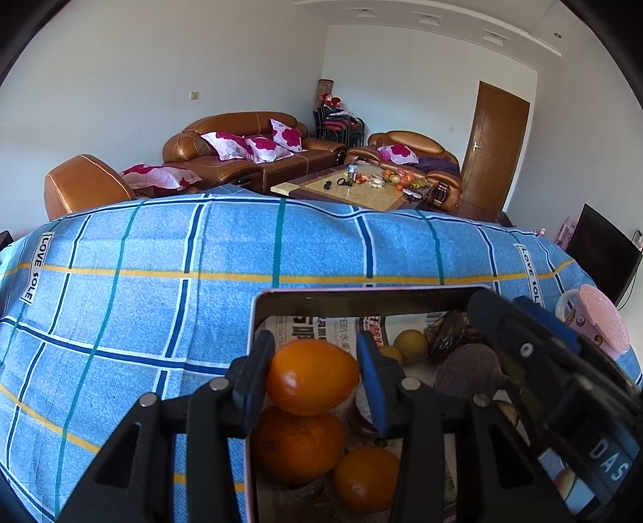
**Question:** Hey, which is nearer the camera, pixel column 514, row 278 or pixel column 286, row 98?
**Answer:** pixel column 514, row 278

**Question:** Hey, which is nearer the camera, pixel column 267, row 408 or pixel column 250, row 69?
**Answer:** pixel column 267, row 408

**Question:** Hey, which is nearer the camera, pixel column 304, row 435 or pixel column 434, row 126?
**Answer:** pixel column 304, row 435

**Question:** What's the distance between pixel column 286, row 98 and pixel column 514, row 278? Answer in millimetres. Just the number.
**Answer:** 3748

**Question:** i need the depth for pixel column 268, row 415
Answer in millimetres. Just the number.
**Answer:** 101

